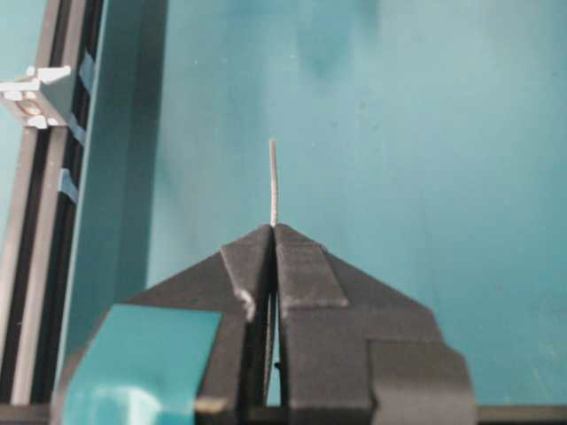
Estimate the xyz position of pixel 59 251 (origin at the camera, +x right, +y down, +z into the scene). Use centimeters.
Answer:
(-9.1, 1.3, 23.8)

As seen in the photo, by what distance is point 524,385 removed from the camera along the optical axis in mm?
235

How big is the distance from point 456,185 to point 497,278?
0.047 metres

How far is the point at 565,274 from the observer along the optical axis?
251mm

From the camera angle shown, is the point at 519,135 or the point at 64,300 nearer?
the point at 64,300

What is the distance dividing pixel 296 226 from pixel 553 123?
0.442 feet

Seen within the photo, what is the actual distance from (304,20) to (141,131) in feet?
0.345

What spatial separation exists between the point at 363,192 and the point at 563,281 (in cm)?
9.5

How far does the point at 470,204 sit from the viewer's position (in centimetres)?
26.5

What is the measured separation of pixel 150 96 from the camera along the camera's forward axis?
0.295 metres

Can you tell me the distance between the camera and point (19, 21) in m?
0.317

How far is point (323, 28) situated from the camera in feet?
1.001

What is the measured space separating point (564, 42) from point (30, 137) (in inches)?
10.37

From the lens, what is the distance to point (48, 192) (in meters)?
0.237

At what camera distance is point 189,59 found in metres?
0.302

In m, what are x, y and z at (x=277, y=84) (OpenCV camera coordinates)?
(-0.001, -0.070, 0.294)

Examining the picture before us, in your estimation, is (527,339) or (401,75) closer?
(527,339)

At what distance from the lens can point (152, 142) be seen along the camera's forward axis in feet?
0.936

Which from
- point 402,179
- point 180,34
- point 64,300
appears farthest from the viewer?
point 180,34

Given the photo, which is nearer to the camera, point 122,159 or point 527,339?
point 527,339

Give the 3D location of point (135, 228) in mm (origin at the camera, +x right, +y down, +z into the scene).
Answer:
(-67, 4, 269)

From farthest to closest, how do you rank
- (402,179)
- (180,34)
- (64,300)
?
(180,34), (402,179), (64,300)

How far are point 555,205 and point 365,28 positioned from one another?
13.1 centimetres
